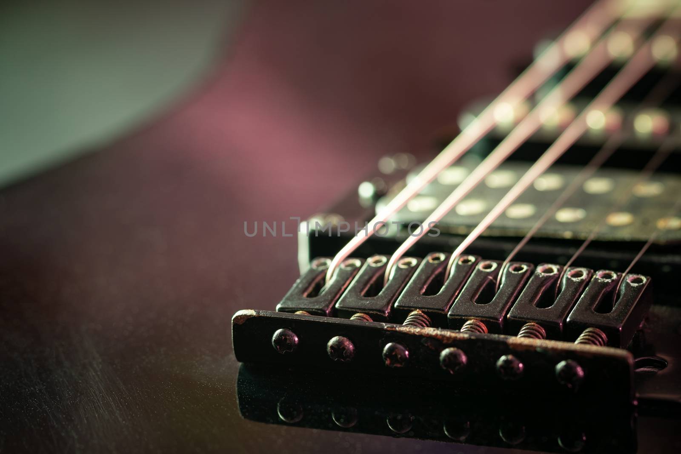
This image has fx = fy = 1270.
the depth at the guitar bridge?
8 in
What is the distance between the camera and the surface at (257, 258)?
11 in
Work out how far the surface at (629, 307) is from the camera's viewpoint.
8 in
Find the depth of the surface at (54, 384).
9 in
